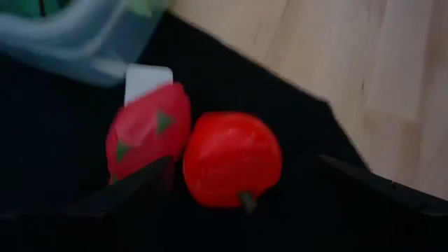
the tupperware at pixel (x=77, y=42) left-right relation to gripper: left
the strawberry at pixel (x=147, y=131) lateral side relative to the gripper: left
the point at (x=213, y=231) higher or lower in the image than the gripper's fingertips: lower
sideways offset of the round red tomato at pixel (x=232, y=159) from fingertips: 0.7cm to the left
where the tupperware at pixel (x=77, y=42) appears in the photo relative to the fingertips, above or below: above
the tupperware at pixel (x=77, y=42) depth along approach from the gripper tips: 3.4cm
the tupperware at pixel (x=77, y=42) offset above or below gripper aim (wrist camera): 5.7cm up
